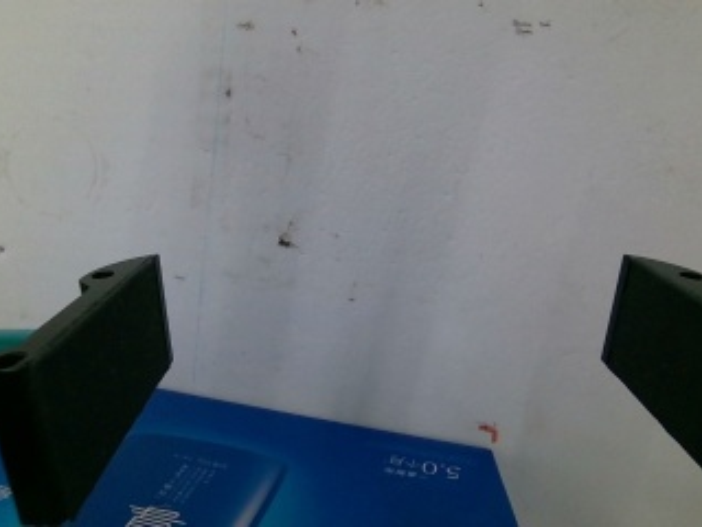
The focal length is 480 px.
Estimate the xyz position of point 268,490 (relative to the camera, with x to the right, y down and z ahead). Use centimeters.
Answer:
(-3.1, 8.5, 17.6)

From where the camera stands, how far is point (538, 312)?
0.22 m

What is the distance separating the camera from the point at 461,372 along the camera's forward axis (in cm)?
23.0

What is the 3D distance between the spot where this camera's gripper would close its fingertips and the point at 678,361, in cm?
5.9

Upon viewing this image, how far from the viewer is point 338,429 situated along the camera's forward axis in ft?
0.76

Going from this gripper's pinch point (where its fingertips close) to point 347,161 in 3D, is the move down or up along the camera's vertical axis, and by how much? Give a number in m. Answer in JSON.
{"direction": "up", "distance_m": 0.056}

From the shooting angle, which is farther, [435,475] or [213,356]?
[213,356]

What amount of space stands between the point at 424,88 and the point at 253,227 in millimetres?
103

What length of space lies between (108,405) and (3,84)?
0.785 feet

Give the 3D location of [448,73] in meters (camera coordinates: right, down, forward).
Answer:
(0.044, -0.086, 0.216)

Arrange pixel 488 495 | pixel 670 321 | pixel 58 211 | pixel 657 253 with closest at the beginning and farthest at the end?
pixel 670 321 → pixel 488 495 → pixel 657 253 → pixel 58 211

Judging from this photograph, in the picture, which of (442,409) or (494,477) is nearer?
(494,477)

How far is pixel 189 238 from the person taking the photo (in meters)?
0.24

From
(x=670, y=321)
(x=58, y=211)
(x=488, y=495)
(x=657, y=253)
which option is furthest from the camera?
(x=58, y=211)

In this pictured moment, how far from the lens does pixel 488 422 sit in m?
0.23

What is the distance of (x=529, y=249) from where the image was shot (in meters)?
0.22

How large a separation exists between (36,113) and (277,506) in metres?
0.22

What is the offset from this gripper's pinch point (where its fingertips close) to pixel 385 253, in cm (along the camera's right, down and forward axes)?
(0.8, -1.2, 11.4)

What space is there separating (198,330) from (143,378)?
15.5 cm

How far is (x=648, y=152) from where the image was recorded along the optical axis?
212 mm

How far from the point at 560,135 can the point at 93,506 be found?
233mm

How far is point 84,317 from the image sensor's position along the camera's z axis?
2.87 inches

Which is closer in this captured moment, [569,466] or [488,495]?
[488,495]

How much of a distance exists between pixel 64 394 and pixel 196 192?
178mm

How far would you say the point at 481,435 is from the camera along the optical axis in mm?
233

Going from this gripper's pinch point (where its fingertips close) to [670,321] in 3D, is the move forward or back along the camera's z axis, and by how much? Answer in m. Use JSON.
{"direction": "back", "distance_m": 0.029}

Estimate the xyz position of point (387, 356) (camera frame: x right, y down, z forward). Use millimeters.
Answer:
(18, 45, 233)
